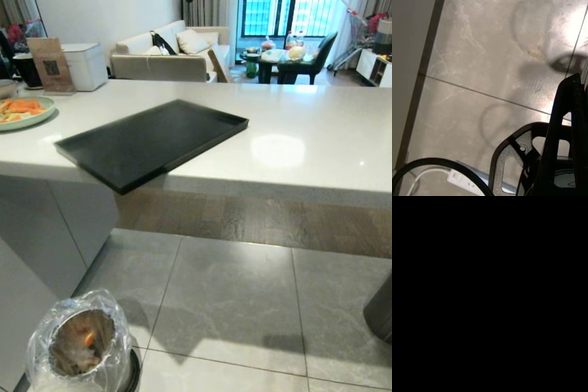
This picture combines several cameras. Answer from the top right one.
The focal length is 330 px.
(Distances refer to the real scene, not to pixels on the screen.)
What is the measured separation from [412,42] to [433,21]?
17.9cm

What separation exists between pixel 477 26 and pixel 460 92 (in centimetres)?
18.7

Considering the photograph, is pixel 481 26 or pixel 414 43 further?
pixel 481 26

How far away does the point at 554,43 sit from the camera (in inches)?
34.45

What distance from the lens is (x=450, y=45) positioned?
0.94 meters

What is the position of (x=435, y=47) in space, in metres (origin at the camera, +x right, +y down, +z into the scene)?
(-0.142, -0.139, 0.948)

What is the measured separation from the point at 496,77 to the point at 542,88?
13.1cm

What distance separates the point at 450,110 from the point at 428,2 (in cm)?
30.7

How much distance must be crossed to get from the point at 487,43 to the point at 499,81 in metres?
0.11

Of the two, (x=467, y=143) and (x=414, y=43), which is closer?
(x=414, y=43)

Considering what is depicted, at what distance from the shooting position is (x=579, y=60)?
86.7 centimetres

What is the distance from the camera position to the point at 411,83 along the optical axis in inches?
33.47

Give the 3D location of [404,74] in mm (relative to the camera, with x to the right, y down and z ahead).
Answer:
(-187, -52, 793)

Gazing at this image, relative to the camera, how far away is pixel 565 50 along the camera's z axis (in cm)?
87.1

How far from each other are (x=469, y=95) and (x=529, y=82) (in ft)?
0.56

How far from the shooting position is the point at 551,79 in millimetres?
891

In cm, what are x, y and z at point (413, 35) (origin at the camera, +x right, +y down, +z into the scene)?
(-16.3, -14.0, 78.0)

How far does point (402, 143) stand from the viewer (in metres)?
1.01

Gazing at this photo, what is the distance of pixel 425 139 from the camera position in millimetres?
996

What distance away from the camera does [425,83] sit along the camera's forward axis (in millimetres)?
970
